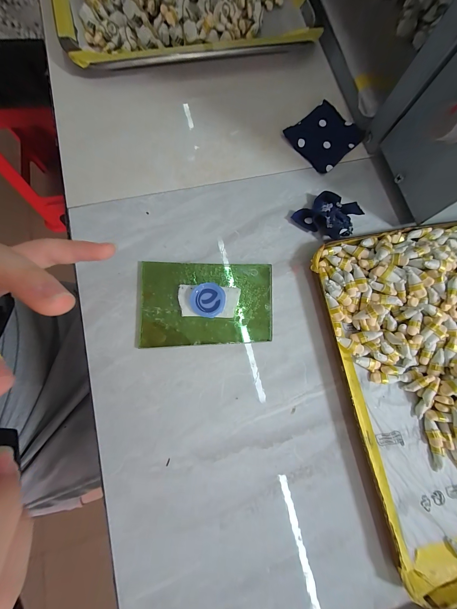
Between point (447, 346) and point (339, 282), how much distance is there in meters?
0.093

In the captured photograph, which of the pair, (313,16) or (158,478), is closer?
(158,478)

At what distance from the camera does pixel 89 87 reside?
220 millimetres

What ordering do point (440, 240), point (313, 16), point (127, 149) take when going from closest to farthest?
1. point (440, 240)
2. point (127, 149)
3. point (313, 16)

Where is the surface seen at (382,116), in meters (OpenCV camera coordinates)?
(0.137, -0.168, 0.201)

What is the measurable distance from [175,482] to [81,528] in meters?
1.026

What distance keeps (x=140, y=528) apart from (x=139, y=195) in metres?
0.248

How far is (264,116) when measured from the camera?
22.8 cm

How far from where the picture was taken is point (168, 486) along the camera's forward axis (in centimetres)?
15.3

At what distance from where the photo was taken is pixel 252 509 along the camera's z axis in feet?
0.503

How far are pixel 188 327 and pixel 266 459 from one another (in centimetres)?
11.0

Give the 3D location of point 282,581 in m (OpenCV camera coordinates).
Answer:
(0.035, 0.180, 0.146)

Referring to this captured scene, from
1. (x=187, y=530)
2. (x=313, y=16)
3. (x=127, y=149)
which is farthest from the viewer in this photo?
(x=313, y=16)

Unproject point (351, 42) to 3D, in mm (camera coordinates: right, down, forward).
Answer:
(125, -267, 229)

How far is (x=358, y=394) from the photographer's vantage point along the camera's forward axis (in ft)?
0.562

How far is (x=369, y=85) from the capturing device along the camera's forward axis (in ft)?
0.707

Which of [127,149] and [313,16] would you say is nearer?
[127,149]

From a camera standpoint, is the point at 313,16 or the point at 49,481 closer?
the point at 313,16

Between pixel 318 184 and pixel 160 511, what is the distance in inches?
11.49

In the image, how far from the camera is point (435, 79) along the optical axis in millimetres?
158

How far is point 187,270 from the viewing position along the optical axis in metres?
0.182

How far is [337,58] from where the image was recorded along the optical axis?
0.770ft

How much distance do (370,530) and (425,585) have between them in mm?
37
